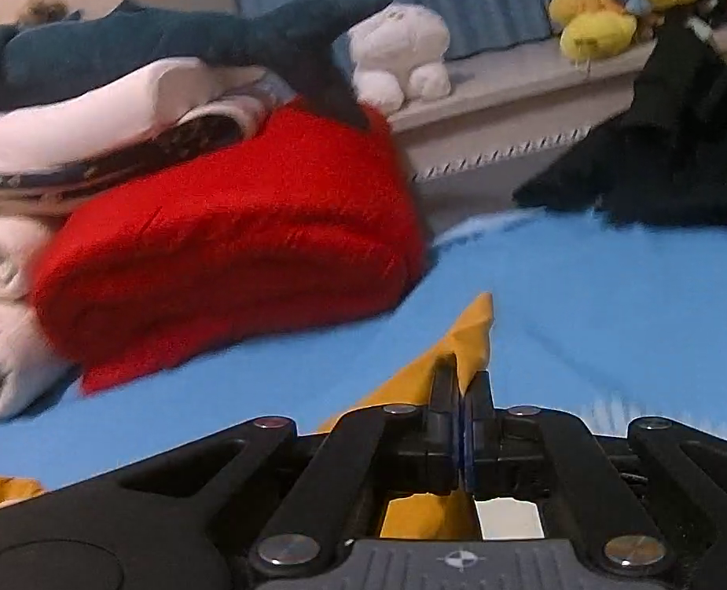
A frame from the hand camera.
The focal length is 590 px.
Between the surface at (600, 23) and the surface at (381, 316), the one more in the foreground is the surface at (381, 316).
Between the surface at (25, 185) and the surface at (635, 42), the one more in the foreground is the surface at (25, 185).
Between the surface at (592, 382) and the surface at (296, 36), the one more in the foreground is the surface at (592, 382).
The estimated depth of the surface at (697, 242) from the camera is 597 millimetres.
